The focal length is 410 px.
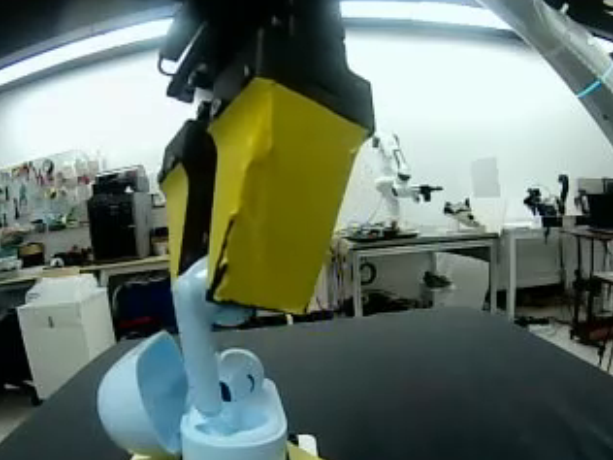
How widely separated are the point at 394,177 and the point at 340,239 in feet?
2.073

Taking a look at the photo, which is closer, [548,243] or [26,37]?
[26,37]

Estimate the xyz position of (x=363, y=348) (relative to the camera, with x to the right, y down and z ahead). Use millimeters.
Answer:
(84, 165, 562)

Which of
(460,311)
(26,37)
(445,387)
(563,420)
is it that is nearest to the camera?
(563,420)

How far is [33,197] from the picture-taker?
9.695 ft

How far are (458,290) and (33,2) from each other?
162.19 inches

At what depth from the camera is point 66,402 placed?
16.18 inches

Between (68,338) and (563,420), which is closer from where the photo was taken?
(563,420)

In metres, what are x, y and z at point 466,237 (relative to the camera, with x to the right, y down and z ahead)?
(0.970, 0.021, 2.352)

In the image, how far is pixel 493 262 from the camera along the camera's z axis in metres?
2.468

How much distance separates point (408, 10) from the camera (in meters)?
2.798

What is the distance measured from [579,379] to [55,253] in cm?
352.9

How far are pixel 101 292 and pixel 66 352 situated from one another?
426mm

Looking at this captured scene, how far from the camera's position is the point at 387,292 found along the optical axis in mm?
3193

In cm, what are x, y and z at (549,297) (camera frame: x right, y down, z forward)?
(234.4, 53.8, 337.5)

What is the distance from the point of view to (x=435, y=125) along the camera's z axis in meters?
3.148

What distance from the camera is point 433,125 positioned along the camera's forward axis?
3.147 m

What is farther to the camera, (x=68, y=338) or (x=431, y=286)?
(x=431, y=286)

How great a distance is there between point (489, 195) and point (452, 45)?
140.5cm

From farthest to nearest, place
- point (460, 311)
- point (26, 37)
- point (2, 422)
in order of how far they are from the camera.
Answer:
1. point (26, 37)
2. point (2, 422)
3. point (460, 311)

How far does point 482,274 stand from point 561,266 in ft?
4.120

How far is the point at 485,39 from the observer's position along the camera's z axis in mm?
3210

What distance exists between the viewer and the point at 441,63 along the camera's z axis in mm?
3172
